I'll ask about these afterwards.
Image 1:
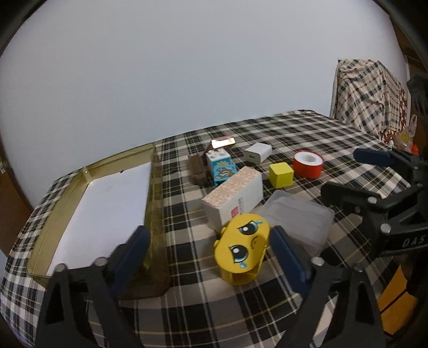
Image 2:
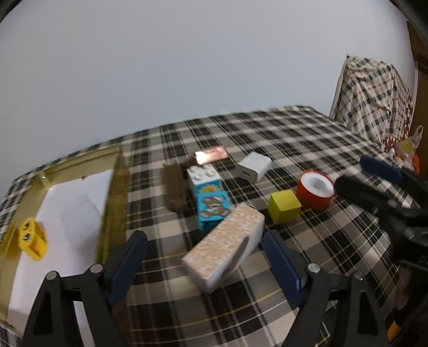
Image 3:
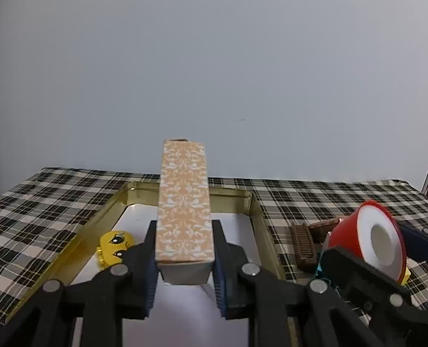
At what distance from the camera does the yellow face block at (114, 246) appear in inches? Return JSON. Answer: {"result_in": 7.8}
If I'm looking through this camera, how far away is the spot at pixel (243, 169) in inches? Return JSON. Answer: {"result_in": 20.4}
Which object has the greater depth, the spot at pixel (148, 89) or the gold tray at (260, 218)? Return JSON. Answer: {"result": "spot at pixel (148, 89)"}
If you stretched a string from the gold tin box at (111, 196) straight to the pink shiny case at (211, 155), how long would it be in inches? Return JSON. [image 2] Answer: {"result_in": 4.8}
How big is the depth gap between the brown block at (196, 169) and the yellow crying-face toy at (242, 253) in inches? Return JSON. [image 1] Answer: {"result_in": 6.3}
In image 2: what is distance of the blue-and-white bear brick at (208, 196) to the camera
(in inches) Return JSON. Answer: {"result_in": 6.8}
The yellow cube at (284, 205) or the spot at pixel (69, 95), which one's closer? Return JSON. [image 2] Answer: {"result": "yellow cube at (284, 205)"}
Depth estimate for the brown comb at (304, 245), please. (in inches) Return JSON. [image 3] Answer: {"result_in": 10.4}
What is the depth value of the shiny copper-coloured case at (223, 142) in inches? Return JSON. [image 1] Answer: {"result_in": 10.0}
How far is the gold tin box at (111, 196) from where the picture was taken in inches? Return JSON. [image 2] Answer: {"result_in": 6.2}
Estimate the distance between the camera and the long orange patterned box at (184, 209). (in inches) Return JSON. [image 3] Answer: {"result_in": 4.0}
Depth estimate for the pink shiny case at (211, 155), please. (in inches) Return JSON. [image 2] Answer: {"result_in": 8.1}
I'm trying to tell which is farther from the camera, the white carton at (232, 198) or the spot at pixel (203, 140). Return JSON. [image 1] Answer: {"result": "spot at pixel (203, 140)"}
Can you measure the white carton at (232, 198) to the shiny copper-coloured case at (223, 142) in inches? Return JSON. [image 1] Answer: {"result_in": 5.0}
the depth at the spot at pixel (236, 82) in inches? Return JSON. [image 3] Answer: {"result_in": 17.8}
